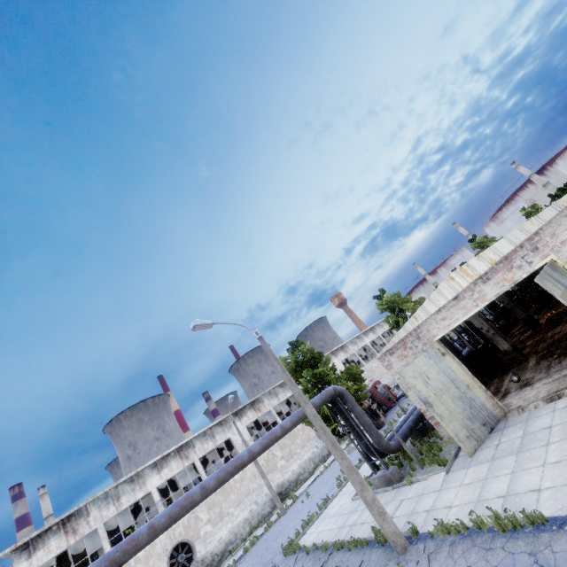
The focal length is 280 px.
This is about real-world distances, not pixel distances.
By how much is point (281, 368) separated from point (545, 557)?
8.27 m

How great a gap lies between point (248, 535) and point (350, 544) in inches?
768

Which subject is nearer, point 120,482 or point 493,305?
point 120,482

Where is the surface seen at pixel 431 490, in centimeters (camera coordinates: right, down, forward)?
(576, 808, 1108)

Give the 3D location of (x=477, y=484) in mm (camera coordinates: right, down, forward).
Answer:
(6474, 6680, 9438)

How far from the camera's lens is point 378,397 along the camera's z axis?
32750 millimetres

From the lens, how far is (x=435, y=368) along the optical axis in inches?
501

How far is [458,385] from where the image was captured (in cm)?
1242

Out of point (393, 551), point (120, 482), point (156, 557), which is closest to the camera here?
point (393, 551)

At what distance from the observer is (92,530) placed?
866 inches

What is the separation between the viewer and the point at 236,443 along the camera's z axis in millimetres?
30000

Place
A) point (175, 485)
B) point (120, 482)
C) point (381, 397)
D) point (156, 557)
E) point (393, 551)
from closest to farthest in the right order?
point (393, 551) → point (156, 557) → point (120, 482) → point (381, 397) → point (175, 485)

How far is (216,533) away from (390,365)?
22.7 m

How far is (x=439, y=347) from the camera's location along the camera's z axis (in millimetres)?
13328

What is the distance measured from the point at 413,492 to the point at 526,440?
502cm

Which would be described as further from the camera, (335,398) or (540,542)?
(335,398)

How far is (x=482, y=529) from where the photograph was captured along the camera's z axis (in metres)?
7.58

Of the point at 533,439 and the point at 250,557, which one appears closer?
the point at 533,439

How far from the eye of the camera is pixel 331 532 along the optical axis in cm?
1417

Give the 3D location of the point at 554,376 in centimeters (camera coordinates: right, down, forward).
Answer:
(1146, 396, 1201)

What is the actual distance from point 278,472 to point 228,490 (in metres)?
5.50

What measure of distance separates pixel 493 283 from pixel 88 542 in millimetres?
46325

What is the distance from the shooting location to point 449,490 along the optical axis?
1026 centimetres
